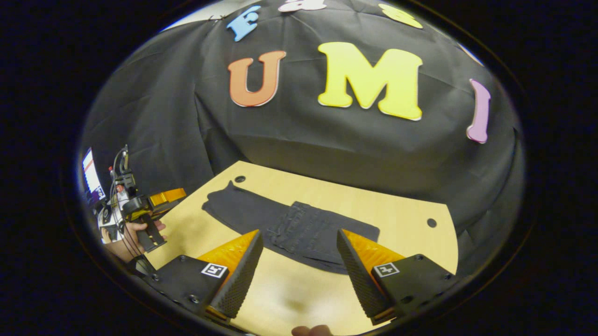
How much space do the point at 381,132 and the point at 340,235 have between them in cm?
43.8

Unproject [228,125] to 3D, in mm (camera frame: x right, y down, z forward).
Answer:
(-362, -269, 660)

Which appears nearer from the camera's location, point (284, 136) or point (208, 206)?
point (208, 206)

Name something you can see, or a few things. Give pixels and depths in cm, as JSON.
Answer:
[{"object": "pale wooden table", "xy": [396, 219], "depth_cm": 43.3}]

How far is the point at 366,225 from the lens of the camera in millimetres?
395

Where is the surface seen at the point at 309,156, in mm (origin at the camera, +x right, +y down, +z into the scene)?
(37, -74, 604)

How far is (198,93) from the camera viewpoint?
56.9 centimetres

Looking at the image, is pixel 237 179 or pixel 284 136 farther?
pixel 237 179

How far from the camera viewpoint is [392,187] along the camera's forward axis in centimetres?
53.8

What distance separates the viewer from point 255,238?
0.125m

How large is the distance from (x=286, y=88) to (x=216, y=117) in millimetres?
429

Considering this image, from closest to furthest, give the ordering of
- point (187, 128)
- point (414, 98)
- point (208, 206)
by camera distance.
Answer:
1. point (414, 98)
2. point (208, 206)
3. point (187, 128)

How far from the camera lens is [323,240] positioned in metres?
0.355

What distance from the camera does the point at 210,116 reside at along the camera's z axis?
670 millimetres

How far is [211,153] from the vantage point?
82.3cm

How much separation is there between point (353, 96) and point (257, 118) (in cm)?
40.0

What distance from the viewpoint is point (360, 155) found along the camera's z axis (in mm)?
510

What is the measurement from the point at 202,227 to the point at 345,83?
72.6 centimetres
